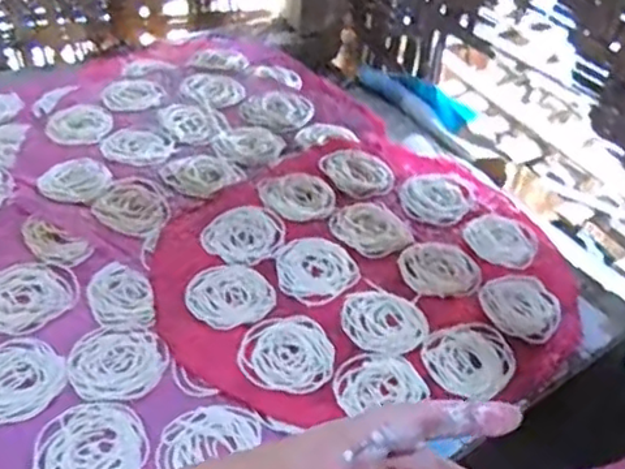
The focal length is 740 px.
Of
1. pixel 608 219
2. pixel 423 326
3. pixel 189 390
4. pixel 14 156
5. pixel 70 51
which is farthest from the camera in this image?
pixel 70 51

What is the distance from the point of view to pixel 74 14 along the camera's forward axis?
3.426ft

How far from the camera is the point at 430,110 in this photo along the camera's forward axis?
1.122 metres

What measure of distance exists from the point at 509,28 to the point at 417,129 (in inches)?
12.55

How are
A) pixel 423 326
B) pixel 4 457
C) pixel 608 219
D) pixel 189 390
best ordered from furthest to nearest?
pixel 608 219 → pixel 423 326 → pixel 189 390 → pixel 4 457

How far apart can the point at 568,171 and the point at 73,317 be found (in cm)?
70.1

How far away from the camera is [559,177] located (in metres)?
1.007

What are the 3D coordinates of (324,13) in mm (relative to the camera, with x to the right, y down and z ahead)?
(20, -350, 1172)

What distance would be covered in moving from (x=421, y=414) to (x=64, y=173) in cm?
50.3

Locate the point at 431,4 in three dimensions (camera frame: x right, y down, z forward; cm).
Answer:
(17.0, -32.8, 105.1)

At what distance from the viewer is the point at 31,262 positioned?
613mm

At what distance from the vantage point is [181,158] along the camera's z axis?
0.737 m

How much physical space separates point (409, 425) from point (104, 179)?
47.3cm

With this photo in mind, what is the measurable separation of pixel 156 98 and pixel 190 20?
379mm

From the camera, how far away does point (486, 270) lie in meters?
0.652

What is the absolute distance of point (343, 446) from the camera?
287 mm

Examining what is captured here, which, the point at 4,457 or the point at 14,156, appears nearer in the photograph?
the point at 4,457

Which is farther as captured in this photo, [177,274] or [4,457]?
[177,274]

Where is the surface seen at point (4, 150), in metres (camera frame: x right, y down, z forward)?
(-0.301, -0.082, 0.735)

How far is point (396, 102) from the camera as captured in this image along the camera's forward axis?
1.147 metres

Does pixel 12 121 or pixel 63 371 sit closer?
pixel 63 371

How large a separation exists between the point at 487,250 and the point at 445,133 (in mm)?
476

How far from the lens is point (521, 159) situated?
1.033 meters
